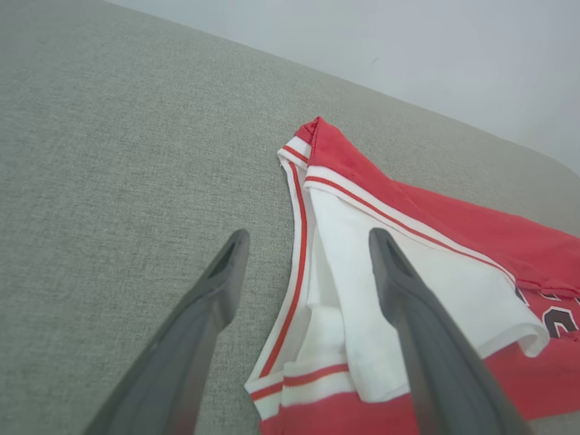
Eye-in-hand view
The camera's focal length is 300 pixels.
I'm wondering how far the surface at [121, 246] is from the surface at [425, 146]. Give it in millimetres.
Estimated: 311 mm.
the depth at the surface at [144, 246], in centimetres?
The camera is 15.4 cm from the surface at [144, 246].
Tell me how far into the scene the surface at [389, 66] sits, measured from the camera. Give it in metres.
0.583 m from the camera.
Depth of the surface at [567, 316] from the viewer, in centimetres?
Close to 22.0 cm.
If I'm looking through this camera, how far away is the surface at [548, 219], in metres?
Its depth is about 0.313 m.
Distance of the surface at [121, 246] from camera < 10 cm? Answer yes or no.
No
